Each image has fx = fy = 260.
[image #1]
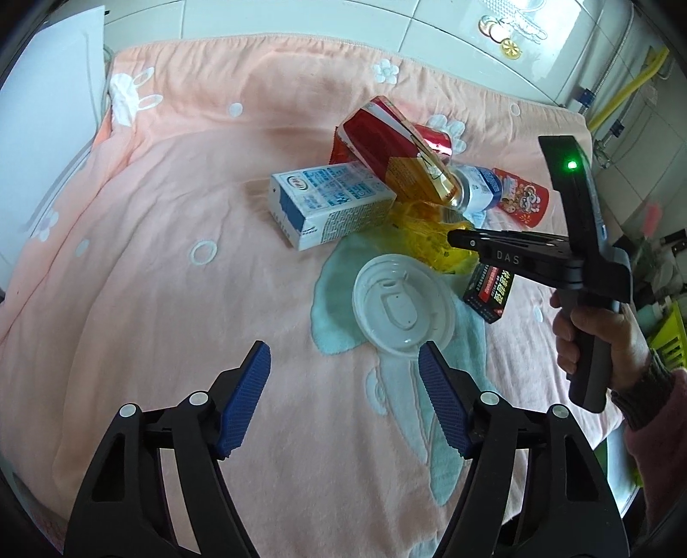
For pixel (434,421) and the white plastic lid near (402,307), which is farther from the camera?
The white plastic lid near (402,307).
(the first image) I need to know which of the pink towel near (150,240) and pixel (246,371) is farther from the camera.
The pink towel near (150,240).
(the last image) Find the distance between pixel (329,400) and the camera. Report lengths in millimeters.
~170 mm.
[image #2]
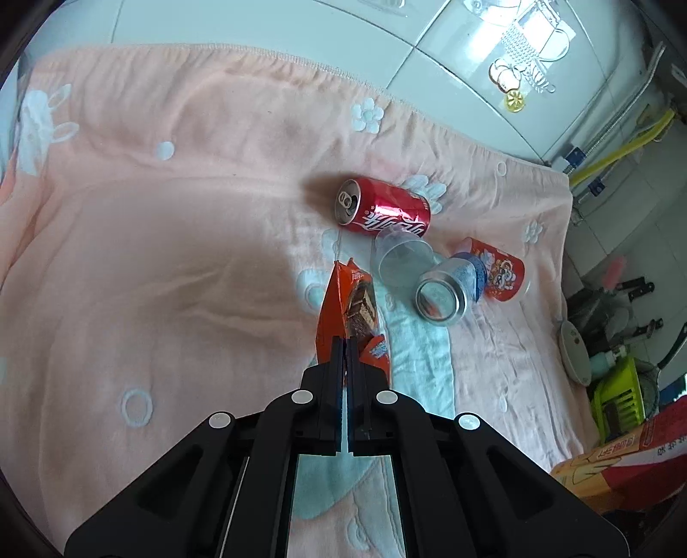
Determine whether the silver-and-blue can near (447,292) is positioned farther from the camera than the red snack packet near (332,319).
Yes.
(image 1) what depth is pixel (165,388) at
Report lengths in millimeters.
~140 mm.
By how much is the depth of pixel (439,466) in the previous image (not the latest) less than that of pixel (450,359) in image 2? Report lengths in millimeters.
114 mm.
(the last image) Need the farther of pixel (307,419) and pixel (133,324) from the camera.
Pixel (133,324).
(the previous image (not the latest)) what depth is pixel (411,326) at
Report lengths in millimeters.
~221 mm.
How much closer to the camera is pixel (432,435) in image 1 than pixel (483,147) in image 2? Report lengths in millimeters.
148 mm.
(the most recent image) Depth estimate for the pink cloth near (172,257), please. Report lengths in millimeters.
~186 mm.
